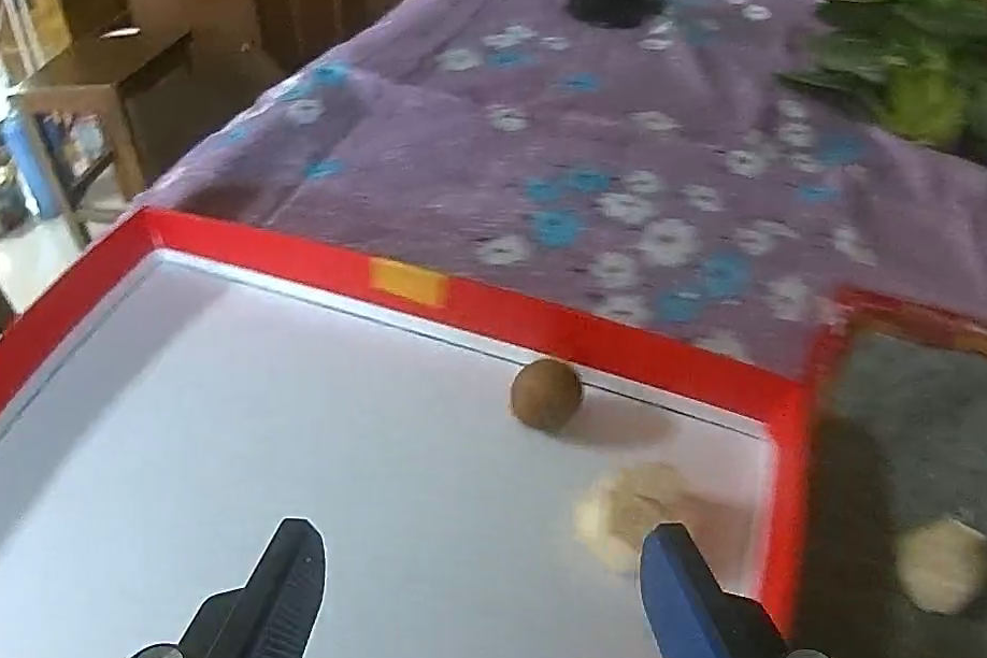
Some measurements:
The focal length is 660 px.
* **required jaw opening for the brown round fruit @ (546, 400) (cm):** 2.2
* **closer to camera (the brown round fruit @ (546, 400) vs the pale lumpy fruit @ (633, 510)):** pale lumpy fruit
* **the red-rimmed white tray @ (403, 283) depth (cm):** 22.0
